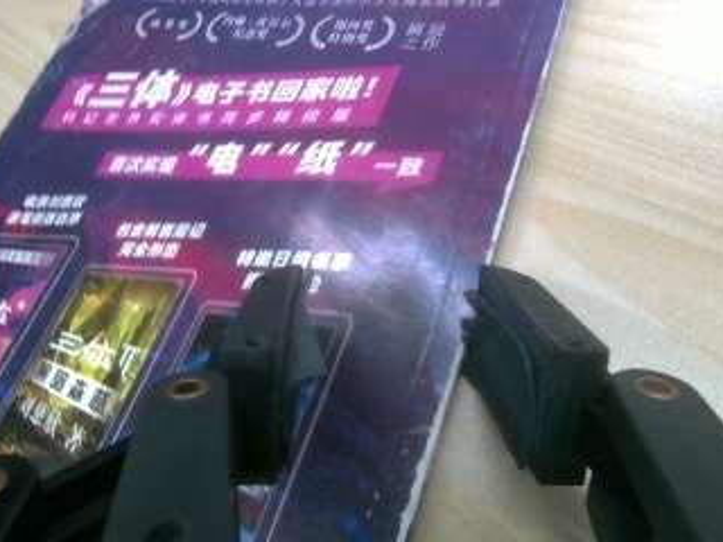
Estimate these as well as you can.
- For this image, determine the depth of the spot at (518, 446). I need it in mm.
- 76 mm
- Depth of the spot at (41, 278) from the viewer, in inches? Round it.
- 6 in
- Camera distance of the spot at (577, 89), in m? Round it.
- 0.14 m
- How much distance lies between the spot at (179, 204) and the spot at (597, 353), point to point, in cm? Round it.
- 12 cm
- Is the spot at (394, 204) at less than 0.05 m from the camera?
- No
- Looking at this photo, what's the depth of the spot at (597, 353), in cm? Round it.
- 7 cm
